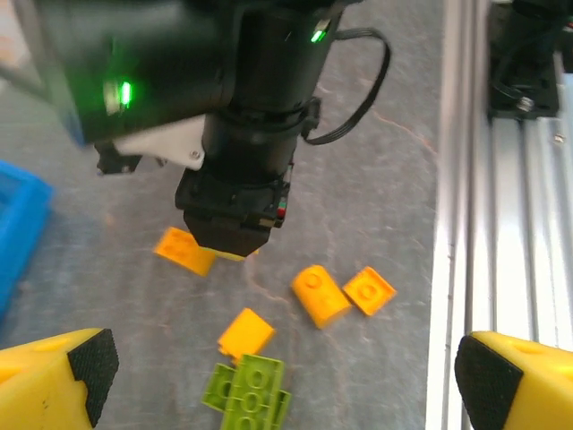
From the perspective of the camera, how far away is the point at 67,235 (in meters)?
0.412

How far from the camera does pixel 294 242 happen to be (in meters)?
0.356

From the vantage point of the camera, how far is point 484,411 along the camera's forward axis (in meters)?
0.082

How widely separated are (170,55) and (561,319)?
1.107 ft

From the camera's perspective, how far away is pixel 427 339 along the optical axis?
291mm

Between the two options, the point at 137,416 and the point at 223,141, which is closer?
the point at 223,141

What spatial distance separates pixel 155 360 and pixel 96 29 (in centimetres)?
29.5

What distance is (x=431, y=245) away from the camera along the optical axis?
330 millimetres

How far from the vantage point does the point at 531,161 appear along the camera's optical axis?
0.353 meters

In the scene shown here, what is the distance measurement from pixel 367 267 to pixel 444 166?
14.7 cm

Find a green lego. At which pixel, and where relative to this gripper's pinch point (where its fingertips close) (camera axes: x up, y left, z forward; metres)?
(248, 391), offset (-0.095, 0.026, 0.164)

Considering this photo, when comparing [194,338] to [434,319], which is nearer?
[434,319]

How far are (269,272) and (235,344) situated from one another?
7.5 cm

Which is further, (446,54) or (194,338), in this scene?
(446,54)

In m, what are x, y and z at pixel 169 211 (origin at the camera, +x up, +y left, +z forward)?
(0.005, 0.129, 0.402)

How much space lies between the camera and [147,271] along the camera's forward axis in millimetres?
369

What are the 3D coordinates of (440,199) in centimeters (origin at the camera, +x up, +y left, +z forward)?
(1.7, -15.8, 35.2)

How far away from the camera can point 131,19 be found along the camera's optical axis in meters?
0.109
